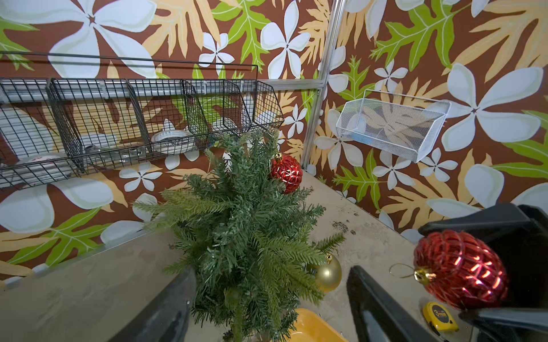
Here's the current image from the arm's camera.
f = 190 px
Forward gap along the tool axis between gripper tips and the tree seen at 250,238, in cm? 13.9 cm
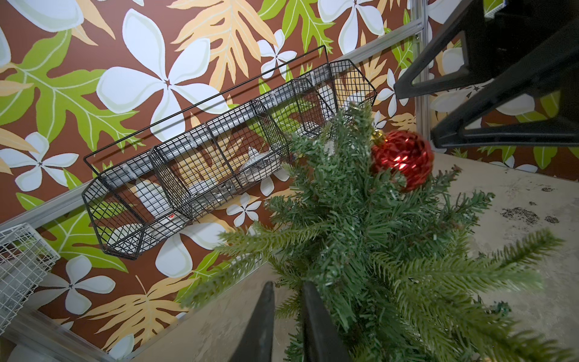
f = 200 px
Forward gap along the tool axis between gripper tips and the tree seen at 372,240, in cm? 8.9 cm
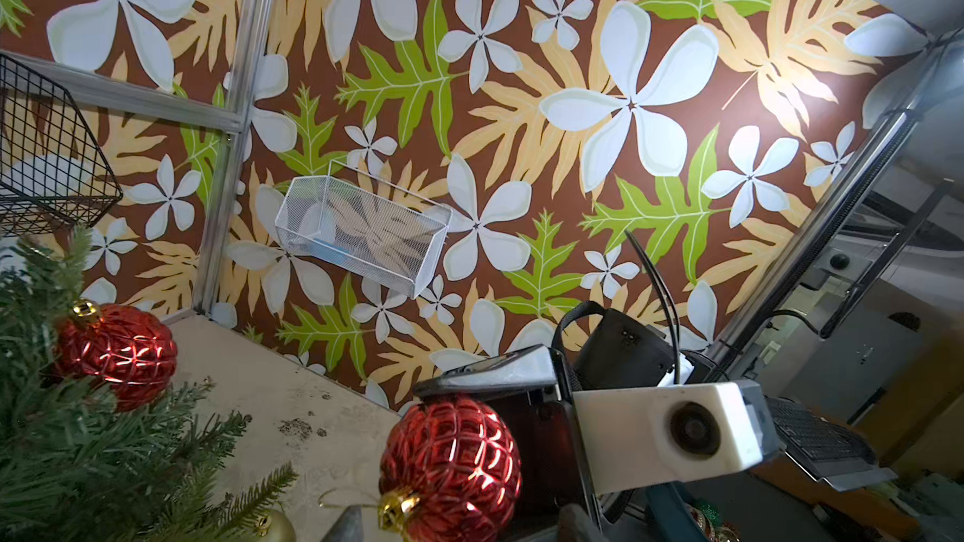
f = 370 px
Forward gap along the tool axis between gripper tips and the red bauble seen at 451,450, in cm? 2.9 cm
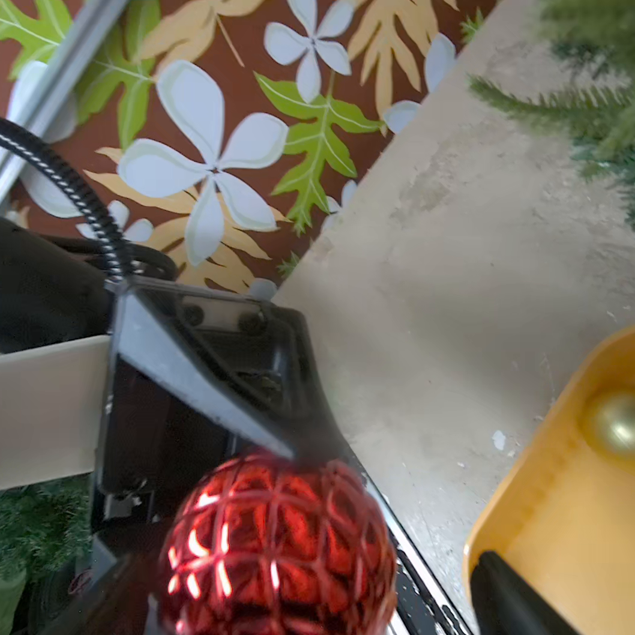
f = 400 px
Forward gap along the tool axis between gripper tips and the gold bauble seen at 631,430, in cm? 16.6 cm
